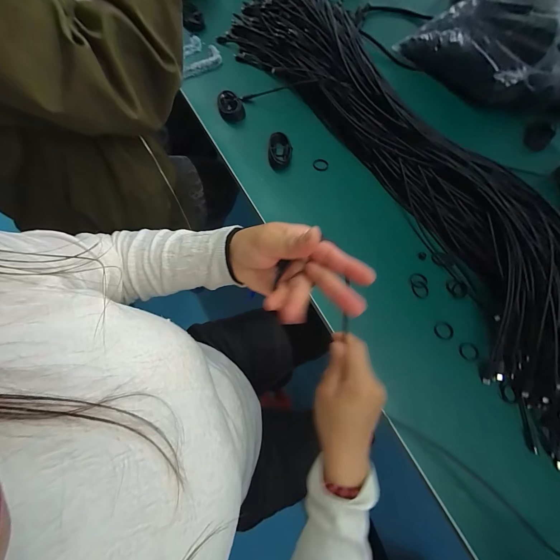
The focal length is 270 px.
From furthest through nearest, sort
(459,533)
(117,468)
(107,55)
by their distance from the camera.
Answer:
1. (107,55)
2. (459,533)
3. (117,468)

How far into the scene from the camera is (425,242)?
455 millimetres

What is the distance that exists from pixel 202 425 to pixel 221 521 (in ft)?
0.210

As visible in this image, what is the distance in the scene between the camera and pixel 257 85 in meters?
0.555

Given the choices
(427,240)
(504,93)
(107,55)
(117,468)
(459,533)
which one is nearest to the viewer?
(117,468)

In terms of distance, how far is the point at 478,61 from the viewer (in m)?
0.533

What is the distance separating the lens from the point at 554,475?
33.8 cm

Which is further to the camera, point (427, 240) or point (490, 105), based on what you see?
point (490, 105)

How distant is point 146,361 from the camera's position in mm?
209

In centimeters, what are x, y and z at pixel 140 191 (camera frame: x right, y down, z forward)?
(-29.2, -18.6, 56.3)

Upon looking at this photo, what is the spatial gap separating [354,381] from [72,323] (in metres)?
0.242

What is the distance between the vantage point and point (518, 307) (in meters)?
0.374

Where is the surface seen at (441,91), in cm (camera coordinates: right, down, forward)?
(35.5, -41.4, 59.0)

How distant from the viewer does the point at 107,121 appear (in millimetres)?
375

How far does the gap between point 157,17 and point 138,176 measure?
258 millimetres

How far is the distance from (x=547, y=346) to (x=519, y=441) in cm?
12.9

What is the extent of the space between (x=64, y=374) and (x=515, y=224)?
53.7 centimetres

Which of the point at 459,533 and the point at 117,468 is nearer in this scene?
the point at 117,468

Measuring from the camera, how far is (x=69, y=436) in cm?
15.8

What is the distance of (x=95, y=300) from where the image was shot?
0.216 metres

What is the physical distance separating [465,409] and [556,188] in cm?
44.5

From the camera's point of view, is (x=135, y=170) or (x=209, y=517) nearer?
(x=209, y=517)

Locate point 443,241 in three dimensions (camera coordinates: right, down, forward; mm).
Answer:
(274, -64, 451)
